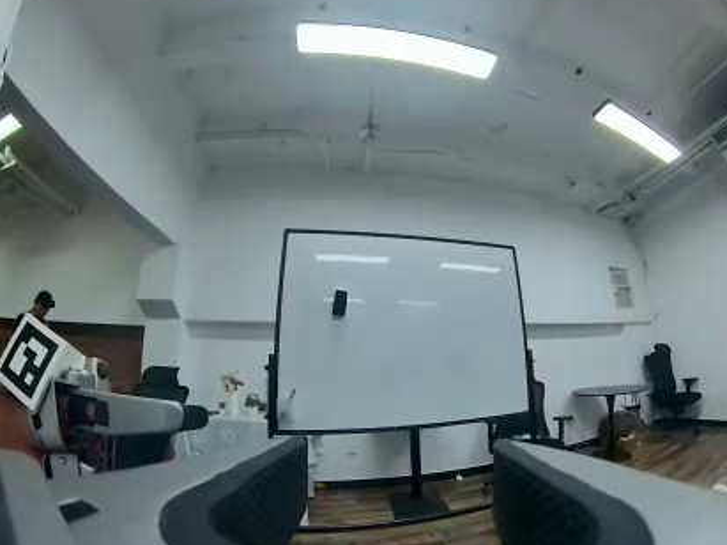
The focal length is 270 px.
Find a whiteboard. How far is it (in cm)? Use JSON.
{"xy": [398, 330], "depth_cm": 124.5}
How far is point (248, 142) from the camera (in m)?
2.298
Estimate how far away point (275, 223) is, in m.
2.523
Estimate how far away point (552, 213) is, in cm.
316.5
